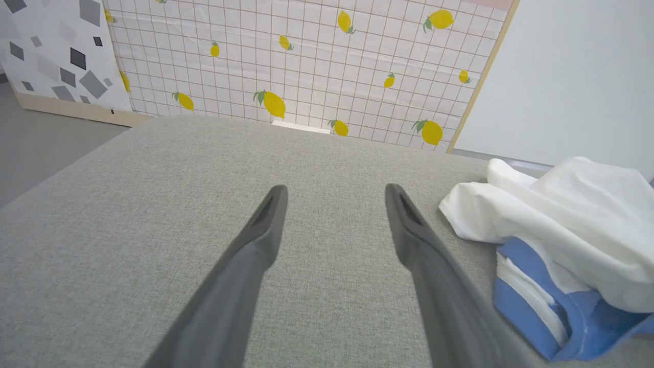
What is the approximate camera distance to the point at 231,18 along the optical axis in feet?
2.510

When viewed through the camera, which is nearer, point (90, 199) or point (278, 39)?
point (90, 199)

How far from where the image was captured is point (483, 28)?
0.723 metres

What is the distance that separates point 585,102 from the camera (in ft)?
3.214

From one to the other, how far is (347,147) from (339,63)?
529mm

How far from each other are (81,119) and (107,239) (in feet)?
4.149

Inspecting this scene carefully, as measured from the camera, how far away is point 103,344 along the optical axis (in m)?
0.143

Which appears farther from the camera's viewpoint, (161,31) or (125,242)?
(161,31)

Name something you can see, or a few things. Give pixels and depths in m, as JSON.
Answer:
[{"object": "garment", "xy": [562, 230], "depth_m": 0.179}]

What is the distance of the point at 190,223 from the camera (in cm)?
22.6

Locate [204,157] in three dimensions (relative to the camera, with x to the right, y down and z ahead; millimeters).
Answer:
(-154, -23, 314)

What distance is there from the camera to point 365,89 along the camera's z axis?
2.804 ft

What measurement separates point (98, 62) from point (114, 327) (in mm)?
1131

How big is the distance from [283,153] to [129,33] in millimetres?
887

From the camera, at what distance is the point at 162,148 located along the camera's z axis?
325 mm

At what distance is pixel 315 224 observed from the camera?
243 millimetres

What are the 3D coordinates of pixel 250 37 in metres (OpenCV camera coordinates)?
(-0.241, -0.443, 0.791)

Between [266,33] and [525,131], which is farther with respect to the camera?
[525,131]
